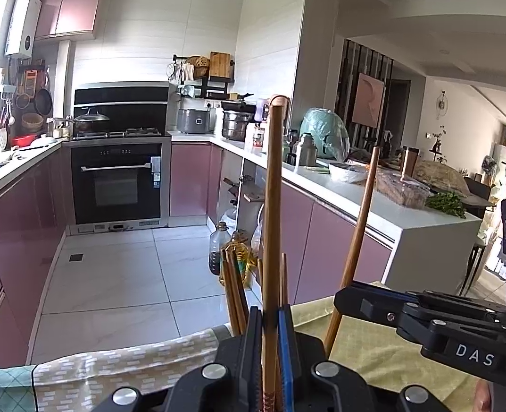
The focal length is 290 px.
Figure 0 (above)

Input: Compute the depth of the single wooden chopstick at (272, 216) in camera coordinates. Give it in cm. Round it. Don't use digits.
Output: Eleven centimetres.
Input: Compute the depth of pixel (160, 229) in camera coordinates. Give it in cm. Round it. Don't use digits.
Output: Two hundred forty-one centimetres.
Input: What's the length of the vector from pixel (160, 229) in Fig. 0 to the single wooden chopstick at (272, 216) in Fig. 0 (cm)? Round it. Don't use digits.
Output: Two hundred forty-four centimetres.
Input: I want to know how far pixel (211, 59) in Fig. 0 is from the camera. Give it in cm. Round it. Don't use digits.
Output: Two hundred fifty-seven centimetres.
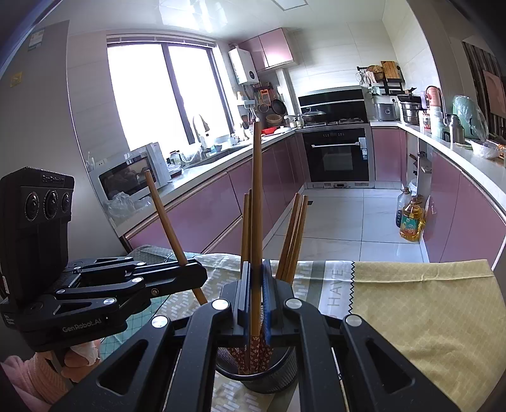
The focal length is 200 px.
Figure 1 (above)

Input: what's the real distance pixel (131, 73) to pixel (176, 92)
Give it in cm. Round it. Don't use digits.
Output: Fifty-two centimetres.
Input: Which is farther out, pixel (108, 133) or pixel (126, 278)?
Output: Pixel (108, 133).
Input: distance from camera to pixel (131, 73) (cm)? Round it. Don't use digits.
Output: One hundred one centimetres.
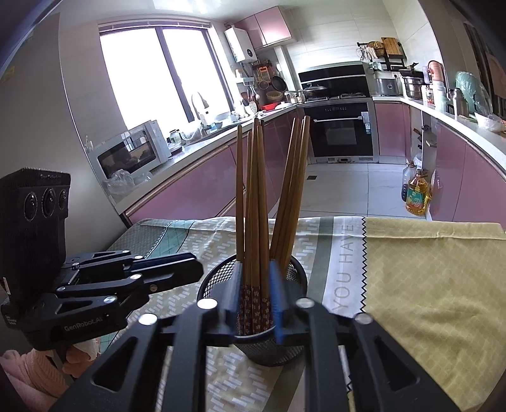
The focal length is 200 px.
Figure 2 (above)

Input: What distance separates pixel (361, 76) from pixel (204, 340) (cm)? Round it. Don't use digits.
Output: Two hundred seventy centimetres.
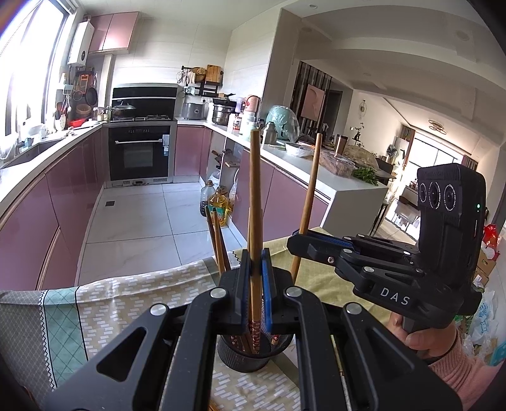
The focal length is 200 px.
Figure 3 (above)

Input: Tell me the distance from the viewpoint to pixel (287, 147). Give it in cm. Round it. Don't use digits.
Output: One hundred twelve centimetres.
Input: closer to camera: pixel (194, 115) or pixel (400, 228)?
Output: Pixel (194, 115).
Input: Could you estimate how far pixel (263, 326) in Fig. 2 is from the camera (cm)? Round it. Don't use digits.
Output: Fifteen centimetres.
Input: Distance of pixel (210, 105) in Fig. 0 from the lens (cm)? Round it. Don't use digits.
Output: Two hundred seventy-five centimetres.
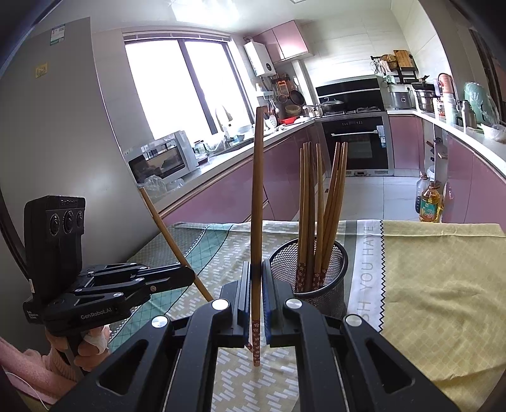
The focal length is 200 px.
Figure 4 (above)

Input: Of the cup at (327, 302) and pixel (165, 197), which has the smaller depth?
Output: The cup at (327, 302).
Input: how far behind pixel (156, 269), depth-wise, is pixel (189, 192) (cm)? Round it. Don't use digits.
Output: Sixty-eight centimetres.
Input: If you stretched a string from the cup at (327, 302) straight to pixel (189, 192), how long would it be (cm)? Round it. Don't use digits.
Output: Seventy-eight centimetres.
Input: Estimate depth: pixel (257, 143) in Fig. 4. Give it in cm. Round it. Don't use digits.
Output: Ten centimetres.
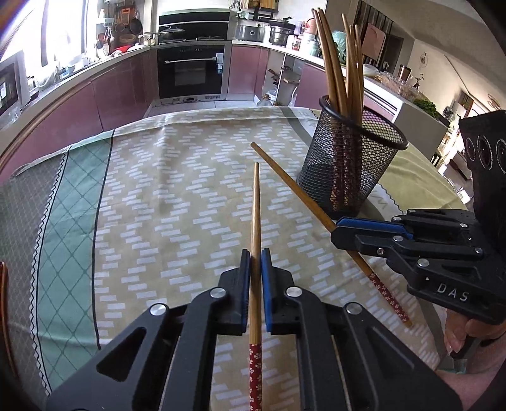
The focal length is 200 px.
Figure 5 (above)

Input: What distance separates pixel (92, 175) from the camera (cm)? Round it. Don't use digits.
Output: Seventeen centimetres.
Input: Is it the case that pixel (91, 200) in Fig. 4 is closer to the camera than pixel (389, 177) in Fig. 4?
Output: Yes.
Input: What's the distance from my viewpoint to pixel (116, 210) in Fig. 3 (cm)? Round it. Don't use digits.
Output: One hundred fifty-six centimetres.
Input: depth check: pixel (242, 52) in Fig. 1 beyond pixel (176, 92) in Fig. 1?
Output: Yes.
